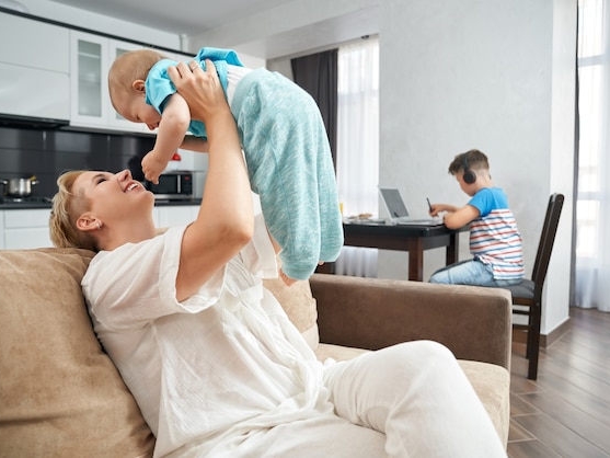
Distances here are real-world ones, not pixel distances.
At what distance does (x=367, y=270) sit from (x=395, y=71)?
231 centimetres

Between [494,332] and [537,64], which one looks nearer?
[494,332]

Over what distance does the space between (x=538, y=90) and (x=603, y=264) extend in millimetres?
1830

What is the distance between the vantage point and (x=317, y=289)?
1906mm

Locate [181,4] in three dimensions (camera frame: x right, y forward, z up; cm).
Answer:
(-115, 472, 209)

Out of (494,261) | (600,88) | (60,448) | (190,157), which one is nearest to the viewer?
(60,448)

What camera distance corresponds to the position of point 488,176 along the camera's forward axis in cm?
309

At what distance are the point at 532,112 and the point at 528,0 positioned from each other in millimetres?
726

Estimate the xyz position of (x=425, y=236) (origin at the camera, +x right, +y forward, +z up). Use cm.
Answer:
(65, 275, -4)

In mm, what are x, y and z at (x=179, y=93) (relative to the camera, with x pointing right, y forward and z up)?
(-232, 932, 249)

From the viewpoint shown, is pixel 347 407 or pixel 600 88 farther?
pixel 600 88

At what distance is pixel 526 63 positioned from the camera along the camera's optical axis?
3346 millimetres

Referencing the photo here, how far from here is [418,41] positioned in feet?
12.5

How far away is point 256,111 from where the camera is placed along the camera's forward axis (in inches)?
36.0

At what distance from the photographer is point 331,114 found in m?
5.57

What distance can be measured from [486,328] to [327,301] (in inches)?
21.9

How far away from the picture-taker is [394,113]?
399cm

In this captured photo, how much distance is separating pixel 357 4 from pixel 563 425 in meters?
3.41

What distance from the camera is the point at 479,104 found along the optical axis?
3555 mm

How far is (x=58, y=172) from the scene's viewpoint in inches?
181

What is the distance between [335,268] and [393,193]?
2592 millimetres

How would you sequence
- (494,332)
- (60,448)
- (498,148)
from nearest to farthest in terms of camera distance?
(60,448), (494,332), (498,148)

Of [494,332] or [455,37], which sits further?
[455,37]
